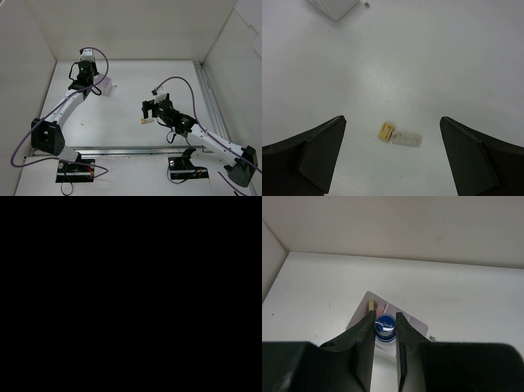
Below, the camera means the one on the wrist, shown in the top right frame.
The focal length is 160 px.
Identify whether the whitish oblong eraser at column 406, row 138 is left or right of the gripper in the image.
right
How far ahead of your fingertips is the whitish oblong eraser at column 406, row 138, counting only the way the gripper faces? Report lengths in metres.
0.062
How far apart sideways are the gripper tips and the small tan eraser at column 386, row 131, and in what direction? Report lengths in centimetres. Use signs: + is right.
-1.1
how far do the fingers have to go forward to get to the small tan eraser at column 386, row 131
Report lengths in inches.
2.9
